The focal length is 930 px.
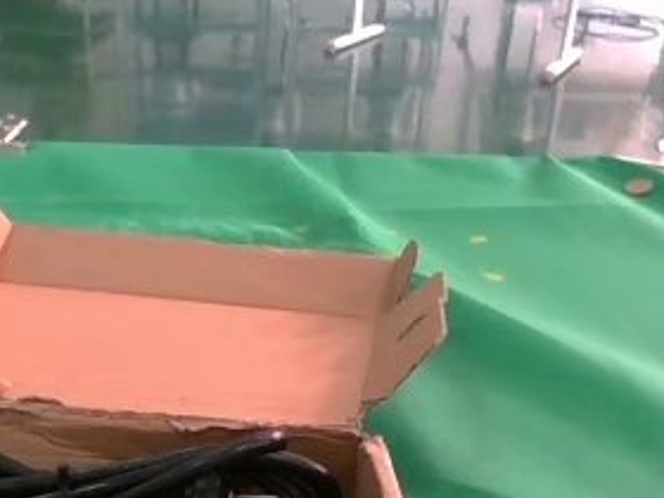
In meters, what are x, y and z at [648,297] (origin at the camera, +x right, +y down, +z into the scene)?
(0.173, 0.029, 0.540)

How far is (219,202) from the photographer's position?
0.635 metres

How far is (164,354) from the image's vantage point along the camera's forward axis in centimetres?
42.9

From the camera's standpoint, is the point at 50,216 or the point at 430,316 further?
the point at 50,216

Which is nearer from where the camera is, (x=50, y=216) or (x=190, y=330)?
(x=190, y=330)

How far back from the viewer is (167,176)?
0.675 meters

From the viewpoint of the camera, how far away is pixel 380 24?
3948 mm

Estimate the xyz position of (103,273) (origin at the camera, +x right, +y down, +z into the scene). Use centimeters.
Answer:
(-12.9, 1.3, 51.5)

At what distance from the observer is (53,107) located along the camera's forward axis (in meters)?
3.096

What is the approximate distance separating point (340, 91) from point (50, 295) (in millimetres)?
2848

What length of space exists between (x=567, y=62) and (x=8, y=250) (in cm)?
317.1

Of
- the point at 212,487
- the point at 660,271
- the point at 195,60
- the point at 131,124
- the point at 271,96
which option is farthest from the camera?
the point at 195,60

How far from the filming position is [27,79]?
334.1 cm

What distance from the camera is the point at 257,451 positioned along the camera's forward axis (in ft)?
1.004

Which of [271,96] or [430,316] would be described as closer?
[430,316]

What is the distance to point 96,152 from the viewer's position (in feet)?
2.321

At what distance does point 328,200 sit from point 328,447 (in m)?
0.329

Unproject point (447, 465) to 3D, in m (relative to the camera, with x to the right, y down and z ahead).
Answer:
(0.047, 0.090, 0.387)

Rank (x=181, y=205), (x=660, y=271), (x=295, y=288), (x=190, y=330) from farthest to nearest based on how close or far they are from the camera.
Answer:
1. (x=181, y=205)
2. (x=660, y=271)
3. (x=295, y=288)
4. (x=190, y=330)

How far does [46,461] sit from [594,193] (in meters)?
0.462

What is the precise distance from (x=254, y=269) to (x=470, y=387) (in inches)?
5.39

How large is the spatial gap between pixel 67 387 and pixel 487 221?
1.089 ft

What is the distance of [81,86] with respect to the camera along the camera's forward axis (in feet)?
10.819
